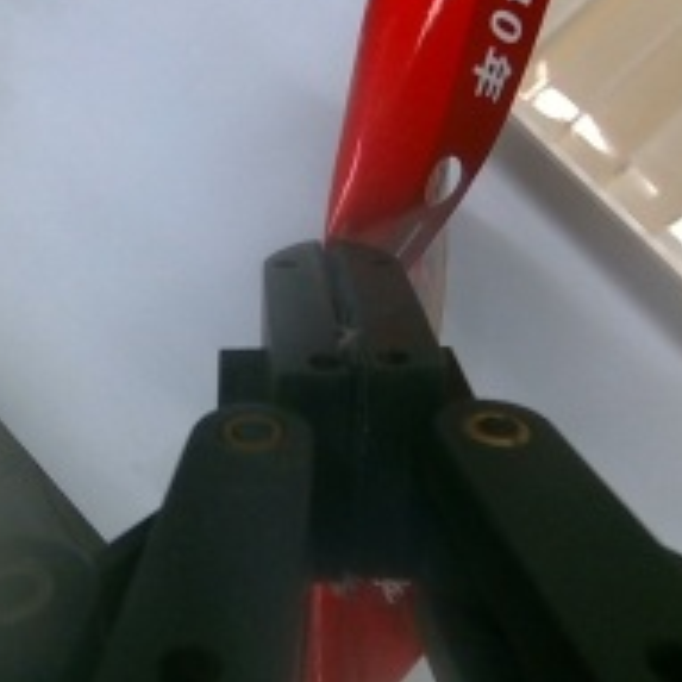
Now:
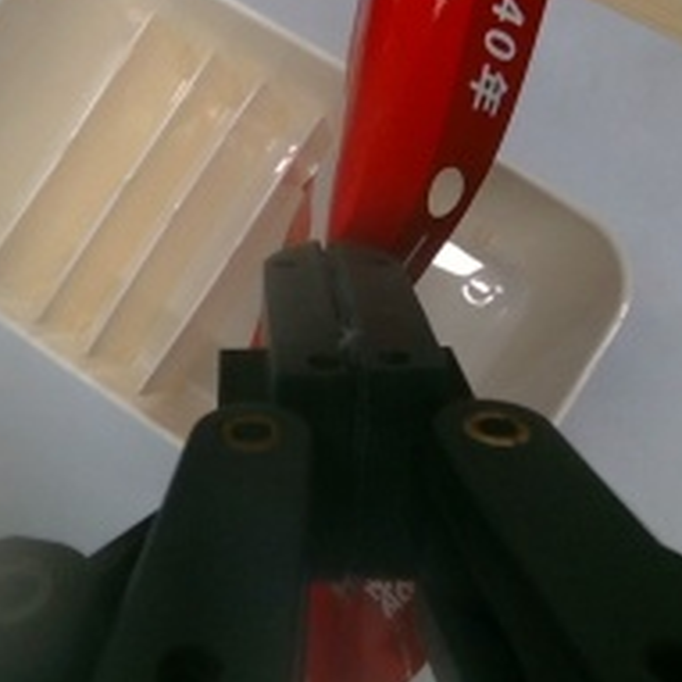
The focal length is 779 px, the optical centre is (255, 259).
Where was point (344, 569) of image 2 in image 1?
on the gripper
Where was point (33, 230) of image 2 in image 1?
[582, 27]
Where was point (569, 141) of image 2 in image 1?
out of view
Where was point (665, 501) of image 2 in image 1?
out of view
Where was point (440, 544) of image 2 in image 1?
on the gripper
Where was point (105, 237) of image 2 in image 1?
[666, 49]
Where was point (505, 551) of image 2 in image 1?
on the gripper
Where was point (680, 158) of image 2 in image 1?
out of view
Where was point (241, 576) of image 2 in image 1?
on the gripper
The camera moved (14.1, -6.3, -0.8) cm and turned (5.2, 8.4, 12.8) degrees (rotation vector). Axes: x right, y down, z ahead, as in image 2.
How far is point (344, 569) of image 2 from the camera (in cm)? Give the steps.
In image 1: it moves with the camera, so can't triangulate
Estimated depth ≈ 8.1 cm
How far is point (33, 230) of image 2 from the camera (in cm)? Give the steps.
In image 1: (582, 27)
Lens distortion: small
Without the rotation = (582, 27) rotated by (-5.2, -8.4, -12.8) degrees = (402, 61)
Parallax in x = 402 - 33 = 369 px
Pixels from centre = 402 - 255 = 147 px
Depth = (focal length * move right - pixels from centre * move ahead) / parallax = (779 * 14.1 - 147 * (-0.8)) / 369 = (10983.9 - (-117.6)) / 369 = 11101.5 / 369 = 30.1 cm
